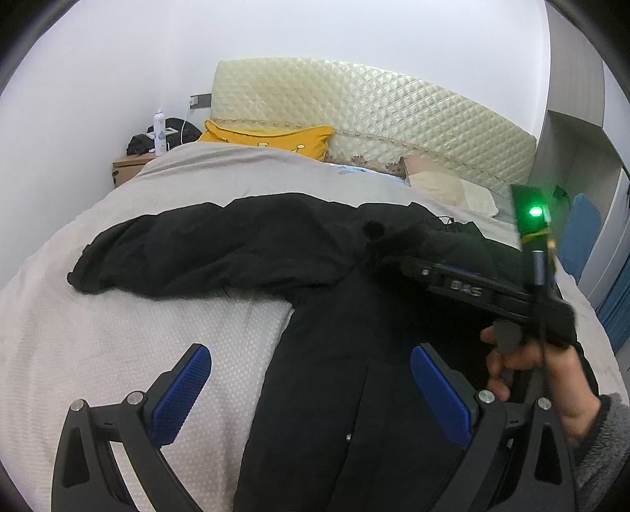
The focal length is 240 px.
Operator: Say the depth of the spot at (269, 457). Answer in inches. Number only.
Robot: 5.9
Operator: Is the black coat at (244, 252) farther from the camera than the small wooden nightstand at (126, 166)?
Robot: No.
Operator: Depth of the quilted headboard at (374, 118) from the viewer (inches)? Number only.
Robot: 35.5
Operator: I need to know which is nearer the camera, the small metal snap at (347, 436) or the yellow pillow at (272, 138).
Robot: small metal snap
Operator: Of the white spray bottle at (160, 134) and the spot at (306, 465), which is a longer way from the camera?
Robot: white spray bottle at (160, 134)
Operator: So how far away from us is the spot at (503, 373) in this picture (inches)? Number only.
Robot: 5.9
